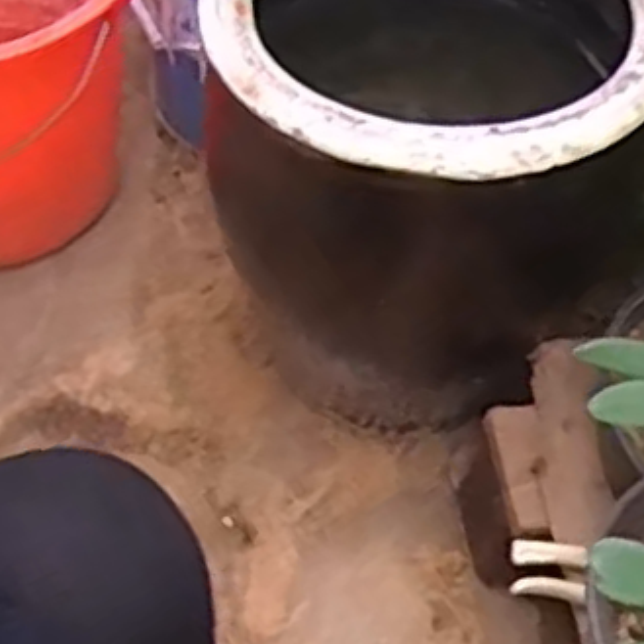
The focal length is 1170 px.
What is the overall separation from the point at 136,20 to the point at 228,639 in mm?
672

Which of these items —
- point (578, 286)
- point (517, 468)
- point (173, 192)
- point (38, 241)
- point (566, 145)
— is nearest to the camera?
point (566, 145)

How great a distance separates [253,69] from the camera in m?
0.744

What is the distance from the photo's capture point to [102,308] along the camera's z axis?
3.583 ft

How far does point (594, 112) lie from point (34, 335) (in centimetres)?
55.9

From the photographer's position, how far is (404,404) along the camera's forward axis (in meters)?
0.989

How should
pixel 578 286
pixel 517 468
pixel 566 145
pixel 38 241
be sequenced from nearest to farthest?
1. pixel 566 145
2. pixel 517 468
3. pixel 578 286
4. pixel 38 241

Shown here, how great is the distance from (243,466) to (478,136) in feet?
1.357

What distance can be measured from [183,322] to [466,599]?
35.9 cm

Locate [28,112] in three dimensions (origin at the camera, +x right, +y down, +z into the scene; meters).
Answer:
(-0.226, -0.161, 0.882)

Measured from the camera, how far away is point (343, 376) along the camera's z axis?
3.101 feet

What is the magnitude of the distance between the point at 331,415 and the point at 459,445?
0.111 meters

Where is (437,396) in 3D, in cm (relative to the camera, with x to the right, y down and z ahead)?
(9.7, 6.2, 99.2)

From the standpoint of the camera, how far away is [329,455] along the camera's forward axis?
3.318 ft

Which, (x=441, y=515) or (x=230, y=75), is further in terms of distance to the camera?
(x=441, y=515)

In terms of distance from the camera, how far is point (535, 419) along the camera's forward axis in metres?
0.867

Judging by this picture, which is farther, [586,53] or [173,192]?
[173,192]

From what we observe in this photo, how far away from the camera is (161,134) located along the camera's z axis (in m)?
1.243

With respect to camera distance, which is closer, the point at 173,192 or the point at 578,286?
the point at 578,286

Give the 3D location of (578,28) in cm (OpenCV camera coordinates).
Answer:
(20.9, -23.9, 94.6)

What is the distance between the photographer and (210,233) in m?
1.191

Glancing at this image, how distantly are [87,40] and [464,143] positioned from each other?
1.080 feet

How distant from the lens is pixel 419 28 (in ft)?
3.168
